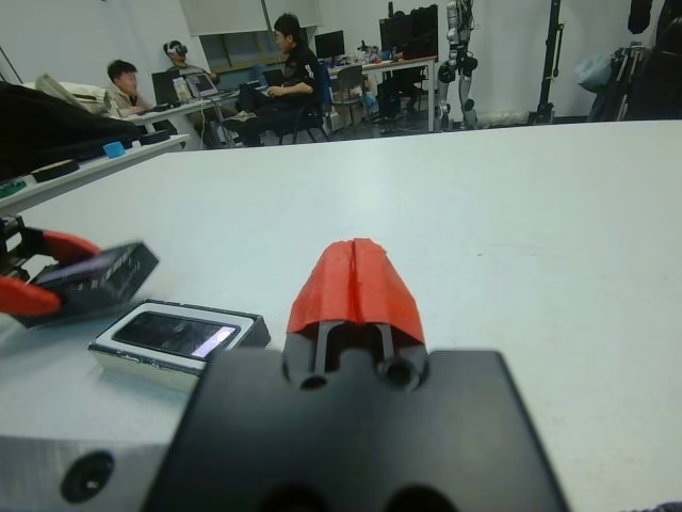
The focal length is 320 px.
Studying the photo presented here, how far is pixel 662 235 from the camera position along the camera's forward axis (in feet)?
0.816

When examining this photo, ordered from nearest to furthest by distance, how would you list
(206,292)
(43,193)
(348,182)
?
(206,292) < (348,182) < (43,193)

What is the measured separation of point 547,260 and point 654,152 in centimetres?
34.1

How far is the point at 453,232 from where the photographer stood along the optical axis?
30.4 centimetres

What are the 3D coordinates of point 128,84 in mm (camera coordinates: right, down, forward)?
(-1808, -1552, 2543)

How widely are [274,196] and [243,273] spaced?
218mm

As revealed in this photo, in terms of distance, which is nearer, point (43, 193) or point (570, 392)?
point (570, 392)

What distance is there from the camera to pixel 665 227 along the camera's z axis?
257mm

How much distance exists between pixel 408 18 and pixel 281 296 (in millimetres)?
3237

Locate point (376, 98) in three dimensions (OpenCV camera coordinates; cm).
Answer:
(26.1, -183.6, 328.7)

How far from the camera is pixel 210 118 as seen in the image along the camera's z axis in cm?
309.7

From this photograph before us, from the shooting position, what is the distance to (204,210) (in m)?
0.465

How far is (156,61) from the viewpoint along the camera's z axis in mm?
2952

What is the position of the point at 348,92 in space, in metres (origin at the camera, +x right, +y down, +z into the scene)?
(-0.023, -1.772, 3.061)

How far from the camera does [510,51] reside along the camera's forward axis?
2573 millimetres

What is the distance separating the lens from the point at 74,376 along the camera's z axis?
8.26 inches

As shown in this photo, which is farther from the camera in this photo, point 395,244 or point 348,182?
point 348,182

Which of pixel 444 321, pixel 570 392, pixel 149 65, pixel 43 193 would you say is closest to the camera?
pixel 570 392

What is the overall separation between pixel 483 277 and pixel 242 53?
446.2 centimetres

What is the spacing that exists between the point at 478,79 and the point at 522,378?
130.62 inches

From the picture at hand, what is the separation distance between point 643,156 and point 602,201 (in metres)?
0.176

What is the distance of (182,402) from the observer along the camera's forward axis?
0.584ft
